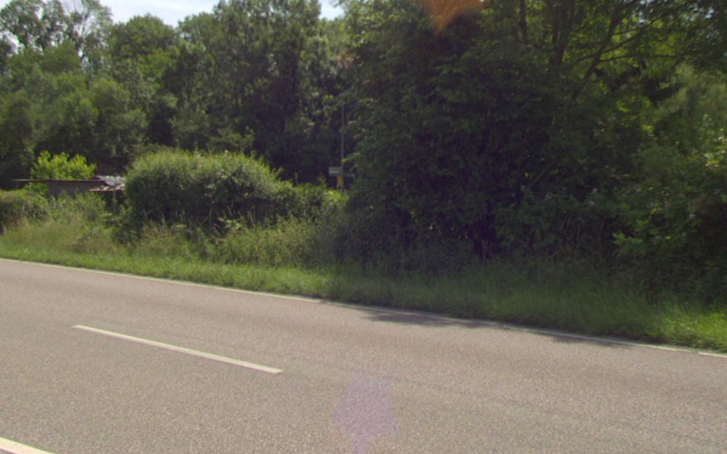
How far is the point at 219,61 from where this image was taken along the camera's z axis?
72.9 m

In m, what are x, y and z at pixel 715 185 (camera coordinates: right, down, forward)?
(4.63, -0.55, 10.41)

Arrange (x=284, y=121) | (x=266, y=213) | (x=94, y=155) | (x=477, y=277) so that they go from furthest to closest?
1. (x=94, y=155)
2. (x=284, y=121)
3. (x=266, y=213)
4. (x=477, y=277)

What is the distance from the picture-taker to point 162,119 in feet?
237

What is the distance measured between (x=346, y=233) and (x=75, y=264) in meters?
5.47

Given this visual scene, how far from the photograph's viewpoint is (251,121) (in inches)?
2431

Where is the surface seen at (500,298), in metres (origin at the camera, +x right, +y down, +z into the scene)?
(1.70, 0.86, 9.80)

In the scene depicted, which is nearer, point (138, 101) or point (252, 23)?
point (252, 23)

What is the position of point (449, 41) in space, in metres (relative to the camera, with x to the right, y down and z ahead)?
(1.43, -3.04, 12.79)

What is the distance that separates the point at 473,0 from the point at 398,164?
3.51 m

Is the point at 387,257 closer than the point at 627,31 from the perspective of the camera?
Yes

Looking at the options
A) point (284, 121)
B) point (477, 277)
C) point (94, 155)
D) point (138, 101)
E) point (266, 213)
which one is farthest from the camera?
point (138, 101)

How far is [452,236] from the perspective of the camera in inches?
525

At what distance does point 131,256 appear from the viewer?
16.2 meters

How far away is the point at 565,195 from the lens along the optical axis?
11923mm

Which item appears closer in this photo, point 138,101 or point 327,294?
point 327,294

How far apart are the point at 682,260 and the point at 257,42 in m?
61.3

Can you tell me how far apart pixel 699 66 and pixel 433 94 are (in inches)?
175

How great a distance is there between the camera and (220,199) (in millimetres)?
16578

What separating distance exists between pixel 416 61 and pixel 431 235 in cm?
292

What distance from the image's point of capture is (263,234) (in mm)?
15044

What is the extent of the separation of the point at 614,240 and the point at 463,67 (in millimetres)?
3425

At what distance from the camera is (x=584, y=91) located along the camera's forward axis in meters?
15.1
